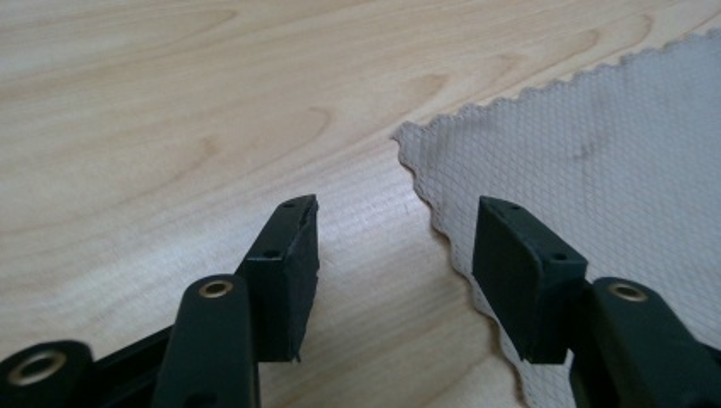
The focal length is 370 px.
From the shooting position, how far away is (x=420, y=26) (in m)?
0.163

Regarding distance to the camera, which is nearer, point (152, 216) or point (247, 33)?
point (152, 216)

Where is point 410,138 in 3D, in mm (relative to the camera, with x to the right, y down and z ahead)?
(18, -24, 136)

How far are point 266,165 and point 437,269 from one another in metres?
0.067

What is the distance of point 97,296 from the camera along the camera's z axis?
4.09 inches

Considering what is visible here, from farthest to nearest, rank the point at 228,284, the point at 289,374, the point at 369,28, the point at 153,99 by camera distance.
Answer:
the point at 369,28, the point at 153,99, the point at 289,374, the point at 228,284

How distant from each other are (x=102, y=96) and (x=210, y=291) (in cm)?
10.9

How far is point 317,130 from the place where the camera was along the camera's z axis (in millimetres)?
134

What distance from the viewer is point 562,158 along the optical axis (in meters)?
0.138

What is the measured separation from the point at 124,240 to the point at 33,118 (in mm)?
61

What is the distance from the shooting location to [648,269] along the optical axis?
12.2 centimetres

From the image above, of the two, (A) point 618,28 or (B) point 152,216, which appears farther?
(A) point 618,28

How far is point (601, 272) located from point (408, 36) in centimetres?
11.8

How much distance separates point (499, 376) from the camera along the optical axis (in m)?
0.104

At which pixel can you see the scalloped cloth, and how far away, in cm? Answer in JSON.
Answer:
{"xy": [594, 170], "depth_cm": 13.7}

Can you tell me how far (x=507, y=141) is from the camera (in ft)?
0.455

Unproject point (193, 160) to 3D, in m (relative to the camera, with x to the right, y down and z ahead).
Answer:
(-0.057, -0.015, 0.125)

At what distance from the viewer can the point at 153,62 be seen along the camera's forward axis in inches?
5.58
